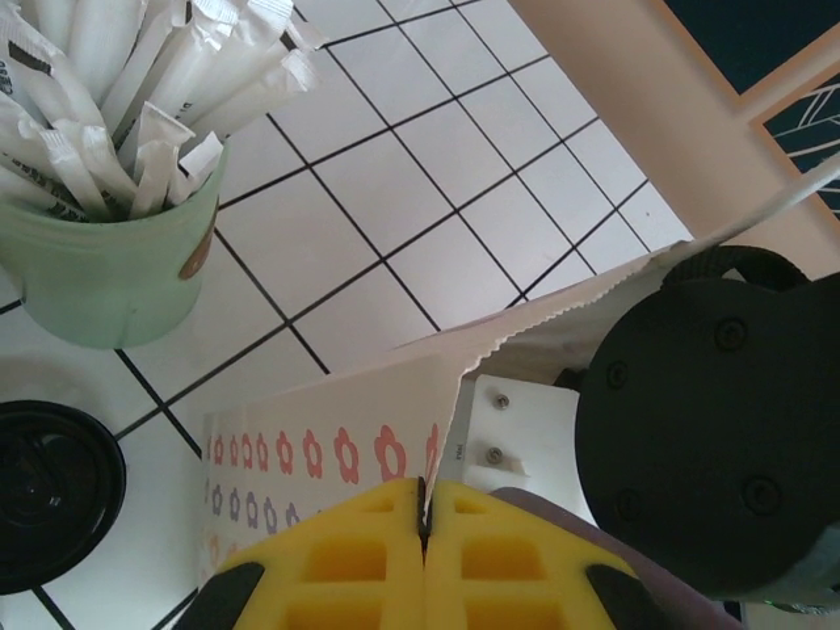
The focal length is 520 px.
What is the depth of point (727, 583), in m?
0.083
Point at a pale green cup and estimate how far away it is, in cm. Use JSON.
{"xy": [106, 285], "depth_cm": 24.1}
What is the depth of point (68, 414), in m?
0.274
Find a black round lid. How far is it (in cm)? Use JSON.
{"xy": [62, 465], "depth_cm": 27.2}
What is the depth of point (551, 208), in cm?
54.9
